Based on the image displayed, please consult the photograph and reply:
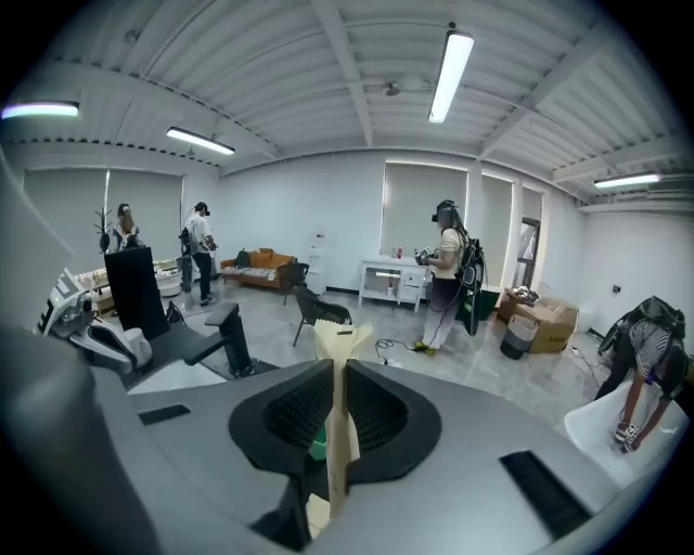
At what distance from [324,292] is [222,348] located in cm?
279.2

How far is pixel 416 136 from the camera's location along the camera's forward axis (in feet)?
6.831

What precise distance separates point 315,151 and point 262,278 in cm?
257.8

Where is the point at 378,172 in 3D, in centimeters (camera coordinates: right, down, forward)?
(63.1, -191.6, 262.1)

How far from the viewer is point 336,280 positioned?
3225 millimetres

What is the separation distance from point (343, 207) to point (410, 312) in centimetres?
218.3

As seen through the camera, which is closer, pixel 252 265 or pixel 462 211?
pixel 462 211

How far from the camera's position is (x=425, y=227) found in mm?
2707

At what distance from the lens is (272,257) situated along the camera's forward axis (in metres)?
3.307

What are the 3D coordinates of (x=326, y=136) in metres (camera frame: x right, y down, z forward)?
(-0.297, -2.529, 2.349)

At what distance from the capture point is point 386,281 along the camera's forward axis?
9.587 feet

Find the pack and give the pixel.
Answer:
[338, 395]

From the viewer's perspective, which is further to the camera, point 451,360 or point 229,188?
point 229,188

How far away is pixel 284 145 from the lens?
8.553ft

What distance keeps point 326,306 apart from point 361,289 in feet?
4.676

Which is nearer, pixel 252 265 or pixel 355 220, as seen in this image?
pixel 355 220

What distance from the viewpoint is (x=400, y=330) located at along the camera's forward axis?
1996mm

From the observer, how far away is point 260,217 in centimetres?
328.9
